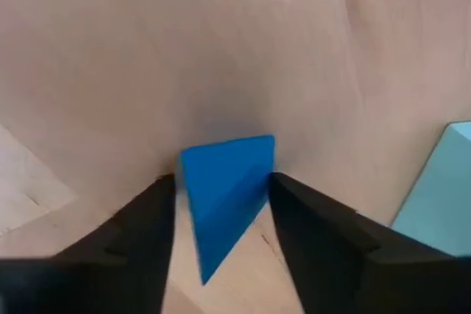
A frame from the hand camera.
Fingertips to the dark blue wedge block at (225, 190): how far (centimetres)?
1.6 centimeters.
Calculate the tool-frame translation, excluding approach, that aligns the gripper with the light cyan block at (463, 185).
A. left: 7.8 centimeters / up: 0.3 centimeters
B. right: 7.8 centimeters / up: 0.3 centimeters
B. right: 7.8 centimeters / up: 0.3 centimeters
